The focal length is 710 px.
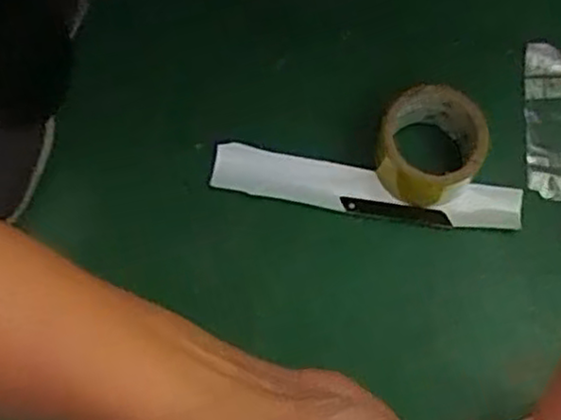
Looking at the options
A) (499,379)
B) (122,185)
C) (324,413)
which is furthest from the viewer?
(122,185)

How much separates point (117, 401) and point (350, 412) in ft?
0.31

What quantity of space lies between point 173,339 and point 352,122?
1.627ft

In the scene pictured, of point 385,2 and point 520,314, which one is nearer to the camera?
point 520,314

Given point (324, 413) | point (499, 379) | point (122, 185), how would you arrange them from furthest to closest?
point (122, 185), point (499, 379), point (324, 413)

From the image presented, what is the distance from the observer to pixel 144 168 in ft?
2.35

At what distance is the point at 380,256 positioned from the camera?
63.9 centimetres

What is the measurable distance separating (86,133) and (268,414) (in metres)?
0.47

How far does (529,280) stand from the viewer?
0.62m

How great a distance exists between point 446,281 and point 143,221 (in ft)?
0.99

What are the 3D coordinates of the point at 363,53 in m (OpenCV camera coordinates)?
(0.090, -0.171, 0.762)

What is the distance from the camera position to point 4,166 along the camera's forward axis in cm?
65.1

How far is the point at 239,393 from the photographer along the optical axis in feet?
0.96

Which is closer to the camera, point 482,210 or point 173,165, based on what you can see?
point 482,210

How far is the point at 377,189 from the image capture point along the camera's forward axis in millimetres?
658

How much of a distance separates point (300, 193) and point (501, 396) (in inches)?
9.81

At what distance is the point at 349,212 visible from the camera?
0.65 m

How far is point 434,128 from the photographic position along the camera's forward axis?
666 mm

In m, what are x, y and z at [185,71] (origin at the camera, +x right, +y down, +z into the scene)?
(-0.100, -0.146, 0.744)

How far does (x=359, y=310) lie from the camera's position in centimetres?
63.0

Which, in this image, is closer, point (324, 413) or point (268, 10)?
point (324, 413)

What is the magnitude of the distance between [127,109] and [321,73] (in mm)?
211

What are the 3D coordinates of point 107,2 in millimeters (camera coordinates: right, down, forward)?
(-173, -208, 708)
